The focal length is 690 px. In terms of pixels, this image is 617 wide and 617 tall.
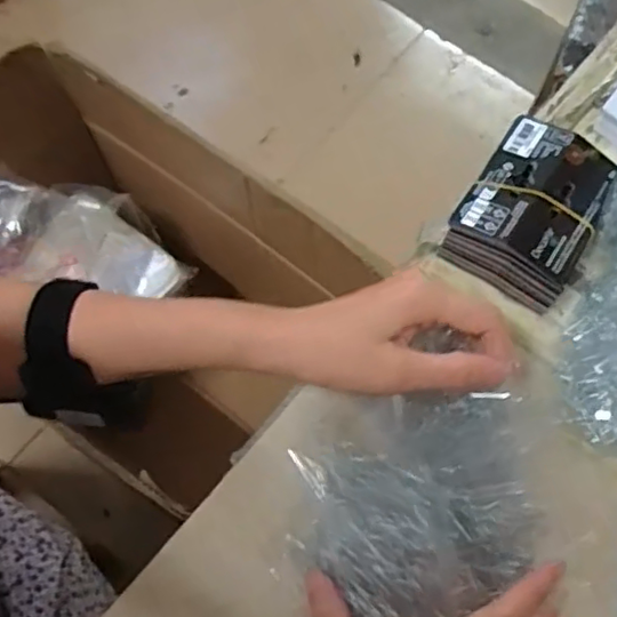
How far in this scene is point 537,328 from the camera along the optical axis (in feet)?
1.406

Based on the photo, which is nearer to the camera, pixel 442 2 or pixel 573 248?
pixel 573 248

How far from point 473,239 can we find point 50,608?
1.333 ft

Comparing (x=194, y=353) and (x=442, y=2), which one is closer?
(x=194, y=353)

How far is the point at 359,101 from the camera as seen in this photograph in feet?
4.581

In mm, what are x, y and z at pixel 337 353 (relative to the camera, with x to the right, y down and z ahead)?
(14, 22, 337)

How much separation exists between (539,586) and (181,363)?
20.8 cm

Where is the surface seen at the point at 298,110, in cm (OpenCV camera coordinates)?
(-1.8, -39.4, 140.2)

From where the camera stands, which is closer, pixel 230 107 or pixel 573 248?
pixel 573 248

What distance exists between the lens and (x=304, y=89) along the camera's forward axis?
1.437 metres

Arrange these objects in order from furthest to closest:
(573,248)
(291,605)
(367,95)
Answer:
1. (367,95)
2. (573,248)
3. (291,605)

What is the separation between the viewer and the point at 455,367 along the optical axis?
332mm

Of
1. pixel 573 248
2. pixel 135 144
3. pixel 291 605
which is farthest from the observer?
pixel 135 144

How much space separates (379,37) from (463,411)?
1282 mm

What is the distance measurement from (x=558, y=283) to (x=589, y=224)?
4.3cm

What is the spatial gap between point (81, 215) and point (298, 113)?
0.580 meters

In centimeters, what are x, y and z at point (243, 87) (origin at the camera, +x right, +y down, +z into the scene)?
(-13.1, -45.3, 145.4)

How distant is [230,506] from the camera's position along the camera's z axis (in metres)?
0.379

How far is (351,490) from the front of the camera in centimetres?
35.4

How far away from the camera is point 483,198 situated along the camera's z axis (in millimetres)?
422

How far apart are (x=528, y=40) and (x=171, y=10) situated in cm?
77.5

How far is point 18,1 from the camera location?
1.497 metres

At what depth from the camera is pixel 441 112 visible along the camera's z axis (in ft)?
4.525
